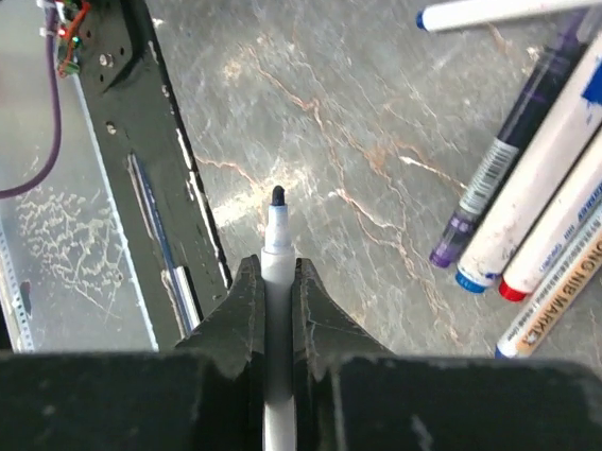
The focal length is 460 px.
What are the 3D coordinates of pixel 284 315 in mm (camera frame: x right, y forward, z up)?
(-4, 101, -20)

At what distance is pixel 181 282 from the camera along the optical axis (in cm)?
34.7

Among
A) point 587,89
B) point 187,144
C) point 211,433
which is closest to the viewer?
point 211,433

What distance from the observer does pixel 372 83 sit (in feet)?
0.698

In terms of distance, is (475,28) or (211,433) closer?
(211,433)

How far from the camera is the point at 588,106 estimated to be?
0.148m

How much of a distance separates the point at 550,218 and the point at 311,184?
0.119m

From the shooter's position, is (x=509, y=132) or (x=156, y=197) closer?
(x=509, y=132)

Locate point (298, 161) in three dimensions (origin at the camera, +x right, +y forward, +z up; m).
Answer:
(-0.001, 0.251, 0.035)

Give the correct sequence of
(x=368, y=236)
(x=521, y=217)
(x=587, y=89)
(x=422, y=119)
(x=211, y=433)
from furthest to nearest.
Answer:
(x=368, y=236), (x=422, y=119), (x=521, y=217), (x=587, y=89), (x=211, y=433)

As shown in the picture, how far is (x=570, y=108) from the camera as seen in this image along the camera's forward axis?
0.496 feet

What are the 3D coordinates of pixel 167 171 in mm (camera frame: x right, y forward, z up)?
(-100, 338, 40)

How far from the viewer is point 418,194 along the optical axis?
0.207 metres

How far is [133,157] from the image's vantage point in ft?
1.183

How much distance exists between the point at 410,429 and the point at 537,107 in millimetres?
161

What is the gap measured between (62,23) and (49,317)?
1.147ft

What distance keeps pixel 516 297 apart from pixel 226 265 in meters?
0.187

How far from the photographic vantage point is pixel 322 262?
251 millimetres

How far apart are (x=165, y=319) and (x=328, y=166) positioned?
0.690 feet

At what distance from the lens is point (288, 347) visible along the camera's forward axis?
0.258 feet

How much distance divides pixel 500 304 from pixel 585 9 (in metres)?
0.111

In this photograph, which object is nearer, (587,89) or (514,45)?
(587,89)

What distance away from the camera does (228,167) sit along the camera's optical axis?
29.1 cm
